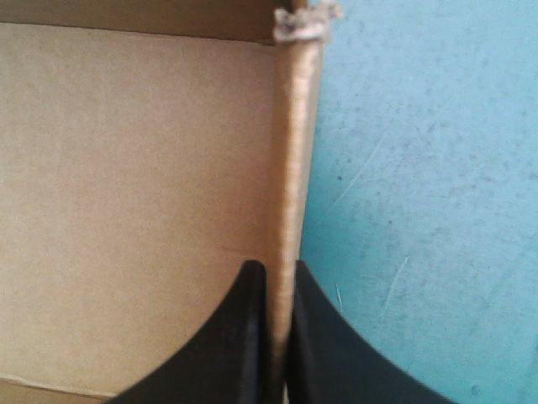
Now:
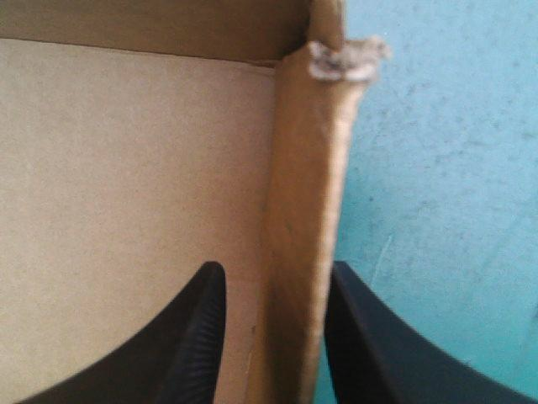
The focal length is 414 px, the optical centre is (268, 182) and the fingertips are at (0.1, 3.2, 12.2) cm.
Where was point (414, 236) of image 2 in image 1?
[428, 260]
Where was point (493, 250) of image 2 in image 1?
[500, 279]
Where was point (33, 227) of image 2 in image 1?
[59, 202]
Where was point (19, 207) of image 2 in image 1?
[49, 183]
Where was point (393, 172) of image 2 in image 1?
[412, 198]
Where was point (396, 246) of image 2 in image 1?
[411, 267]
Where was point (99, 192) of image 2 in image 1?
[121, 169]
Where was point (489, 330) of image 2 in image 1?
[495, 356]
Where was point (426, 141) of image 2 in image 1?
[442, 174]
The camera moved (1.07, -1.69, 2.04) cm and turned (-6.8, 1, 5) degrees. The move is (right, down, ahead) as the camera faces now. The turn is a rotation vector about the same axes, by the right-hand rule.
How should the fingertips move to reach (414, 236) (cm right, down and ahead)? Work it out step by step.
Match in image 1: (428, 260)
Lens distortion: small
Corrected for the turn = (428, 260) rotated by (6.8, -1, -5) degrees = (422, 196)
Parallax in y = 196 - 236 = -40 px
Pixels from centre = 196 - 182 = 14 px
Depth = (focal length * move down - pixels from centre * move ahead) / parallax = (414 * (-1.69) - 14 * 2.04) / (-40) = (-699.66 - 28.56) / (-40) = -728.22 / (-40) = 18.2 cm
Right of the camera = (x - centre x) * depth / focal length = (414 - 268) * 18.2 / 414 = 6.4 cm
Down from the camera = (y - centre y) * depth / focal length = (236 - 182) * 18.2 / 414 = 2.4 cm
Offset = (right, down, depth) - fingertips = (6.4, 2.4, 18.2) - (0.1, 3.2, 12.2) = (6.3, -0.8, 6.0) cm
Between the fingers? no
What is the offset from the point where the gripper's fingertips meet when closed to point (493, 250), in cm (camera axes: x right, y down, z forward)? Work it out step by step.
Match in image 1: (500, 279)
Lens distortion: small
Corrected for the turn = (500, 279) rotated by (6.8, -1, -5) degrees = (492, 208)
Parallax in y = 208 - 250 = -42 px
Pixels from centre = 208 - 182 = 26 px
Depth = (focal length * move down - pixels from centre * move ahead) / parallax = (414 * (-1.69) - 26 * 2.04) / (-42) = (-699.66 - 53.04) / (-42) = -752.7 / (-42) = 17.9 cm
Right of the camera = (x - centre x) * depth / focal length = (493 - 268) * 17.9 / 414 = 9.7 cm
Down from the camera = (y - centre y) * depth / focal length = (250 - 182) * 17.9 / 414 = 2.9 cm
Offset = (right, down, depth) - fingertips = (9.7, 2.9, 17.9) - (0.1, 3.2, 12.2) = (9.6, -0.3, 5.7) cm
Between the fingers? no
